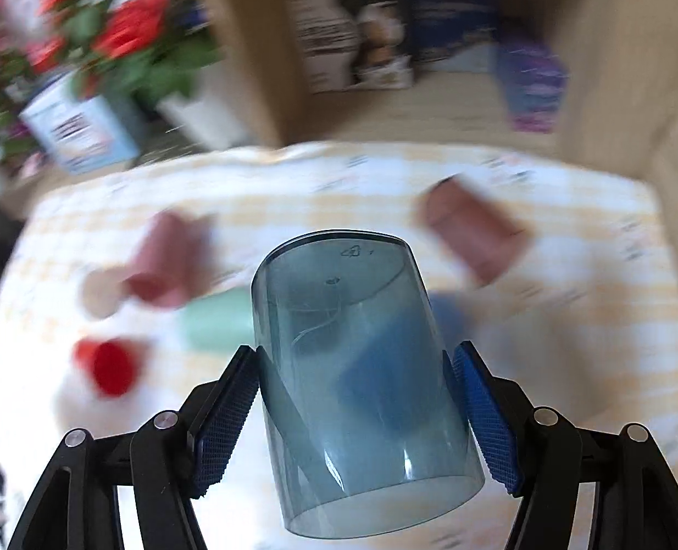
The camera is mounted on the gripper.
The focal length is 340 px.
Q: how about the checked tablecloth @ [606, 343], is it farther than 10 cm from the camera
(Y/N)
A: Y
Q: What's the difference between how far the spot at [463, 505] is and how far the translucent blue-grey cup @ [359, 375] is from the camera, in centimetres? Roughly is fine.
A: 13 cm
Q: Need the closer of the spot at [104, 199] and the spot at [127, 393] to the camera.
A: The spot at [127, 393]
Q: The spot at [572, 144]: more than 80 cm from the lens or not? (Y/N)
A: N
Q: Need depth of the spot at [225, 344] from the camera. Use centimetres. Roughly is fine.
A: 27 cm
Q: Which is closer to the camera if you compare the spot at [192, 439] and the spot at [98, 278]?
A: The spot at [192, 439]
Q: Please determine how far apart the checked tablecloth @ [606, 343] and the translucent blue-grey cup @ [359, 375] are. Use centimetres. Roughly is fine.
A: 31 cm
